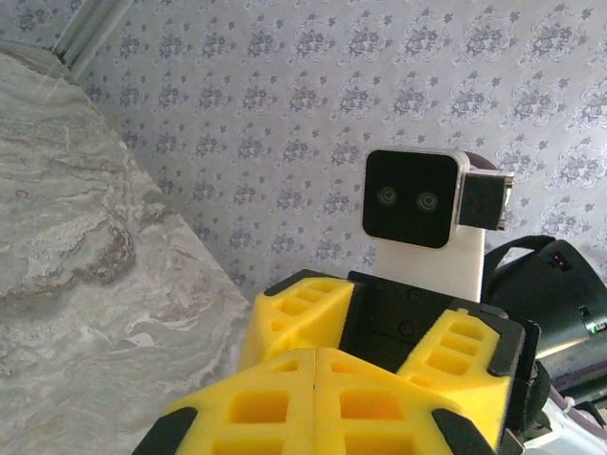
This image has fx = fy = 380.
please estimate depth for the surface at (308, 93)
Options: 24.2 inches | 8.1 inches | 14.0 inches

24.2 inches

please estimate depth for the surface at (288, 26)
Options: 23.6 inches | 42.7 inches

23.6 inches

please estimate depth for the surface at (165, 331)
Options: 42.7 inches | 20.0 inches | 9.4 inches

20.0 inches

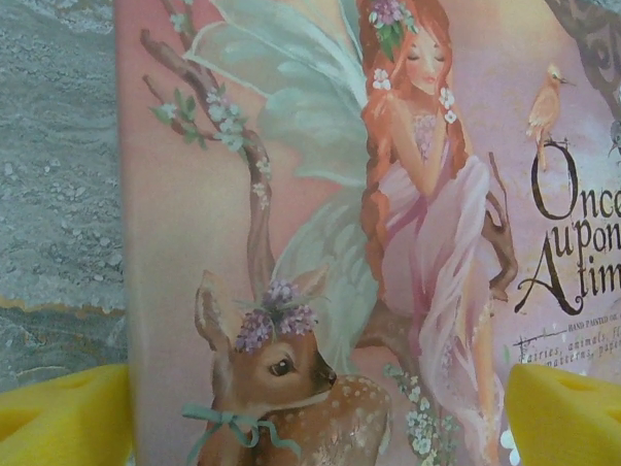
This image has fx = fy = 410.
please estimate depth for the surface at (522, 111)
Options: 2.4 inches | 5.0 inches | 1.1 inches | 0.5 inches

5.0 inches

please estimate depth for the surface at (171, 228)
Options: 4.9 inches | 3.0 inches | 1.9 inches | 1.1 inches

3.0 inches

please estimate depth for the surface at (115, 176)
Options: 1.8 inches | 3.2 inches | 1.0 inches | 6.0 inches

6.0 inches

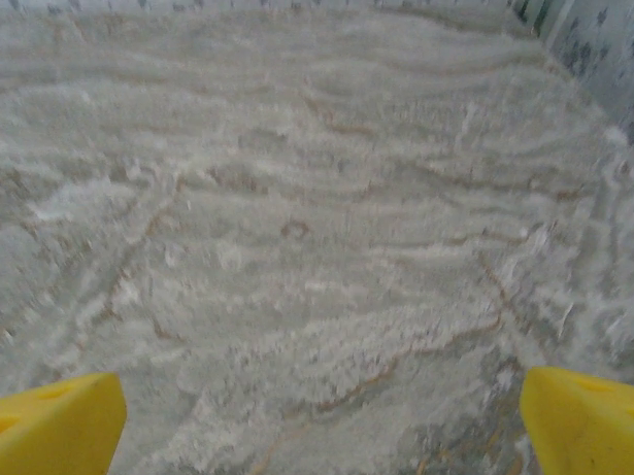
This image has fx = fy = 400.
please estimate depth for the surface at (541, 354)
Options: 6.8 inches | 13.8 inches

6.8 inches

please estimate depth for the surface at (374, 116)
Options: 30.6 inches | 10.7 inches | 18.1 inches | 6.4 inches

10.7 inches

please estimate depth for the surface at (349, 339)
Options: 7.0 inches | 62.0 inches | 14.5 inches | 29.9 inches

7.0 inches

